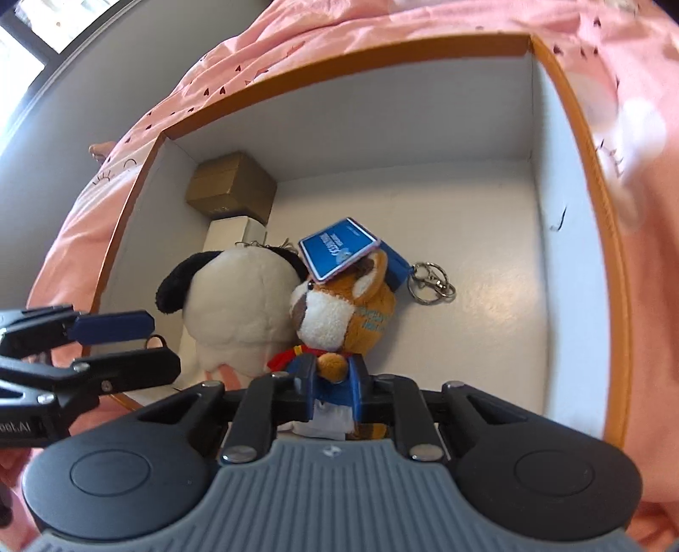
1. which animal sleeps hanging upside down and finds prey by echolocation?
Many bats roost upside down and hunt using echolocation.
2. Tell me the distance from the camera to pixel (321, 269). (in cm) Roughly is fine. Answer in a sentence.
It's about 17 centimeters away.
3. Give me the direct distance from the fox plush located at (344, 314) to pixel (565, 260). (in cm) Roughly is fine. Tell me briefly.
Somewhere around 12 centimeters.
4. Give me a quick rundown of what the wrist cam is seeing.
A black gripper is reaching into an open white box with orange-brown edges, set on pink printed fabric. Inside are two plush toys, one white with black ears and one orange and white with a blue tag, plus a small brown box and a small white one. Another black mechanical part shows at the left edge.
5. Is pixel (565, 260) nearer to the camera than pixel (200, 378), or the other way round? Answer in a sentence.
The closer one is pixel (565, 260).
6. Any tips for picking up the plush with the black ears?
Grip it gently around the soft body and lift slowly so its chain doesn't snag on the other toy.
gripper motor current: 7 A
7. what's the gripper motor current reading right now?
7 A
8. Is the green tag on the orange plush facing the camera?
The tag is blue, but yes.
